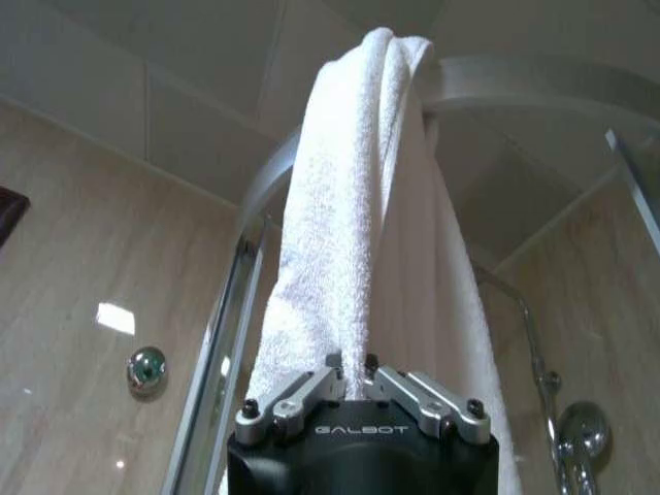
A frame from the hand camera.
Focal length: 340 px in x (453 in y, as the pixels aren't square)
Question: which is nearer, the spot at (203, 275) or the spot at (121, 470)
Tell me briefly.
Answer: Looks like the spot at (121, 470).

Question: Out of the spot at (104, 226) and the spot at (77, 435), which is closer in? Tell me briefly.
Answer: The spot at (77, 435), by the look of it.

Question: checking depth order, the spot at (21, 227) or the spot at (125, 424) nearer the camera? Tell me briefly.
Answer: Going with the spot at (125, 424).

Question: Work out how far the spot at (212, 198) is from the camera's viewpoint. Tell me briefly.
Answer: It's roughly 122.9 cm from the lens.

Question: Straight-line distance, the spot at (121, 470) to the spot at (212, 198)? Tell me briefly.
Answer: 70.6 cm or so.

